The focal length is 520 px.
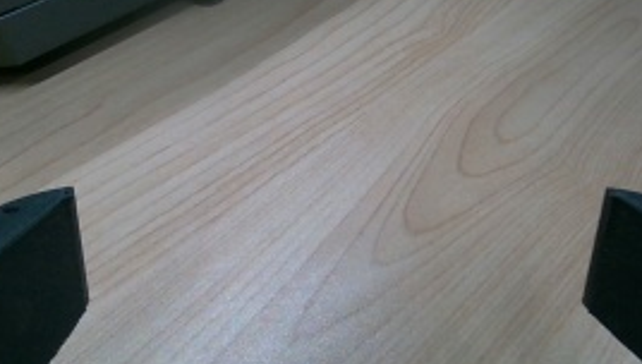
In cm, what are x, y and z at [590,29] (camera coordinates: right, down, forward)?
(8.2, -4.7, 16.5)

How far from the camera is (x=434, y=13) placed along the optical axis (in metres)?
0.17

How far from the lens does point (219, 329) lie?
0.322 feet

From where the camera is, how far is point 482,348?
0.10m

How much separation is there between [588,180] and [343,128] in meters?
0.06

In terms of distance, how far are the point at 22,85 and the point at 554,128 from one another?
15.4cm

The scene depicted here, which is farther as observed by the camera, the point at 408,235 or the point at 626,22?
the point at 626,22

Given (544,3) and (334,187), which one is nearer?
(334,187)

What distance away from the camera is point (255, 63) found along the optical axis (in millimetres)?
159

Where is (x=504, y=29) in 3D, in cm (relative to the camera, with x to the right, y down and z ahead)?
(5.7, -4.8, 16.7)

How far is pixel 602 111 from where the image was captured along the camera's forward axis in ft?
0.46

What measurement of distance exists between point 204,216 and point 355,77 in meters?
0.06

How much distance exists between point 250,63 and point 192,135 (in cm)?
3.5

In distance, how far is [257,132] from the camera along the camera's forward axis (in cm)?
13.7

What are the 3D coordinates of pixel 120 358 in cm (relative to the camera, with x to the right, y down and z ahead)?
(-3.7, 3.3, 9.4)

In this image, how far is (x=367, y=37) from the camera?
167 mm

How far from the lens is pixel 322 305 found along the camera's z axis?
3.99 inches

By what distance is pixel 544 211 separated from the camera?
0.12m

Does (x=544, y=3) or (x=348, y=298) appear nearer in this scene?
(x=348, y=298)

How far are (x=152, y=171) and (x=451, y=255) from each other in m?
0.07
